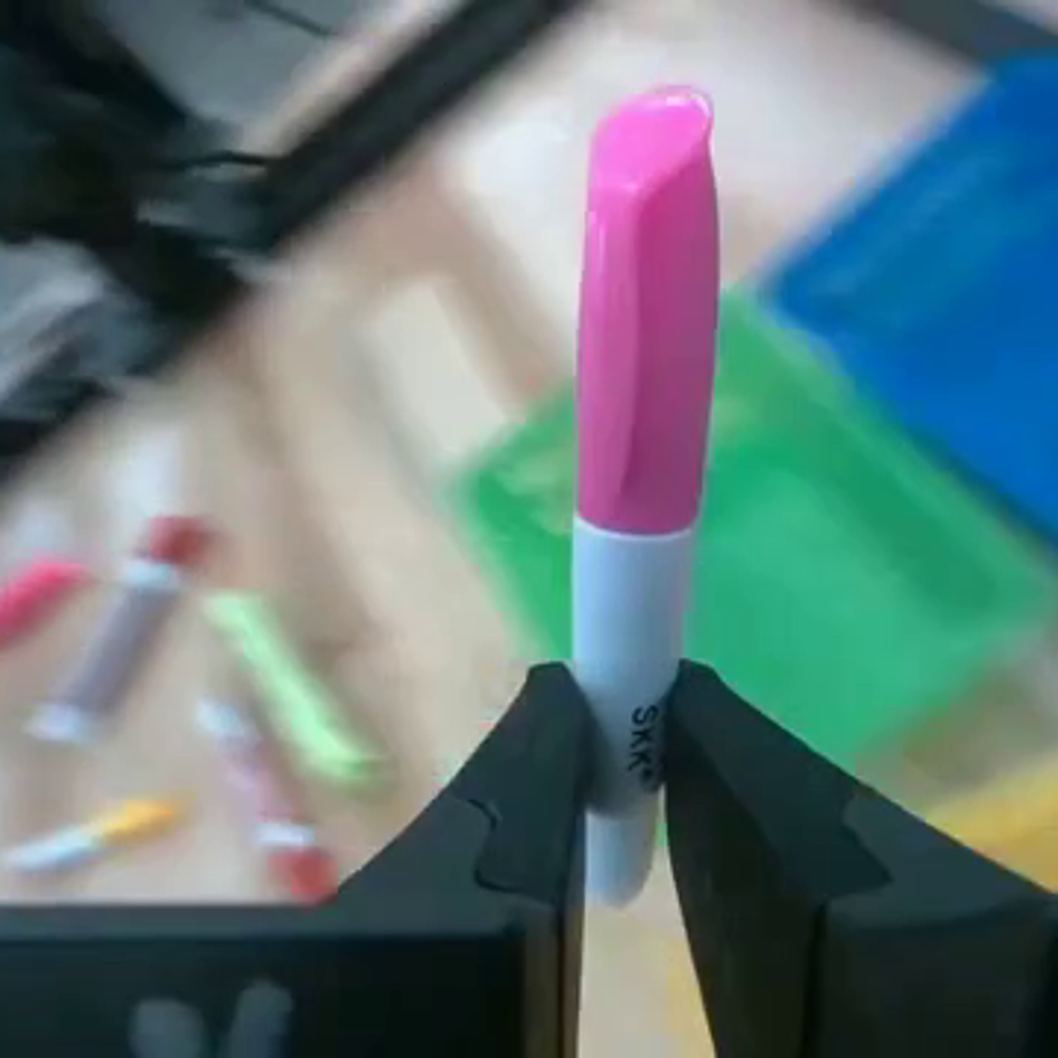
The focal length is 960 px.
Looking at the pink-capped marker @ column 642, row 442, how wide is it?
1.1 centimeters
